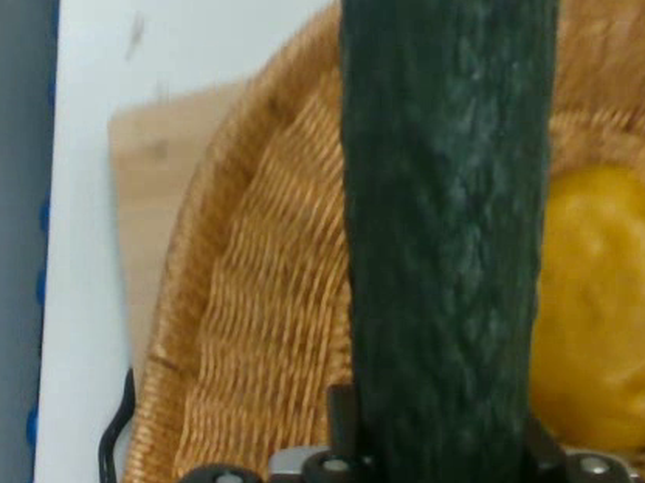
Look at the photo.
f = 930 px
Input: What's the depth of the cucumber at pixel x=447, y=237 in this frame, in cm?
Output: 13.3 cm
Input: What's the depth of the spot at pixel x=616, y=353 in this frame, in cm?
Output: 29.7 cm
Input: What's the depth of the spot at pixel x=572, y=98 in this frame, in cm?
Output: 35.8 cm
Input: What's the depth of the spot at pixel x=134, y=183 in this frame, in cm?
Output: 40.9 cm
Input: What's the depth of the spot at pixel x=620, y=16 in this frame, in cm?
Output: 34.1 cm
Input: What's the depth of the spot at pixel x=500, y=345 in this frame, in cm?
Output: 14.0 cm
